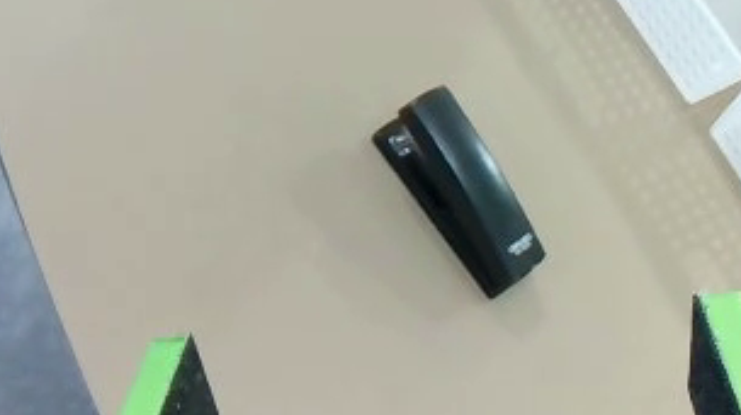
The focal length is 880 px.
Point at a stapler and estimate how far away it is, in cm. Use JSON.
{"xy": [460, 192], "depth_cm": 46.6}
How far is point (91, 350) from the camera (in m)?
0.417
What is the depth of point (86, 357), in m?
0.414
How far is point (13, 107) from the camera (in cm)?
47.0
